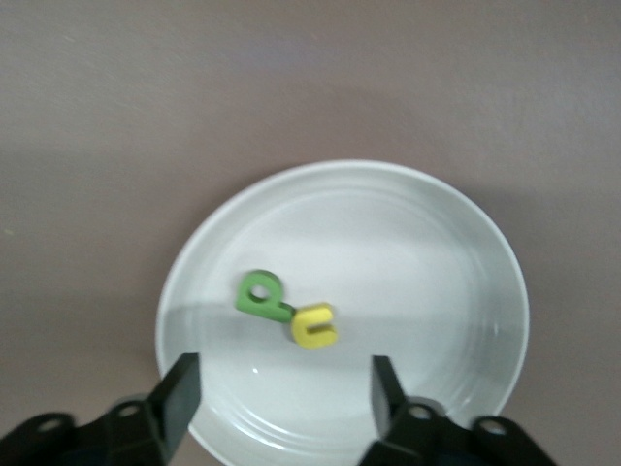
Please determine how far apart the point at (x=222, y=257) and the point at (x=342, y=137) are.
A. 5.5 inches
B. 3.5 inches
C. 2.3 inches

B. 3.5 inches

which is nearer, the point at (x=571, y=283) or the point at (x=398, y=406)
A. the point at (x=571, y=283)
B. the point at (x=398, y=406)

B. the point at (x=398, y=406)

Depth of the point at (x=342, y=137) from the viewer?
A. 42.9 inches
B. 13.7 inches
C. 7.8 inches
D. 24.3 inches

C. 7.8 inches

How far away does the point at (x=264, y=257) sit from the point where this was shot?
A. 8.1 inches
B. 4.6 inches
C. 14.1 inches

A. 8.1 inches

If you stretched a string from the point at (x=264, y=257) straight to the point at (x=571, y=283), how long would it be?
A. 7.3 inches
B. 5.0 inches

A. 7.3 inches

How far is the point at (x=222, y=257) from where the picture was taken?
A. 7.8 inches
B. 4.0 inches

A. 7.8 inches

I'd like the distance from the camera to the point at (x=34, y=82).
A. 11.4 inches
B. 7.2 inches

B. 7.2 inches

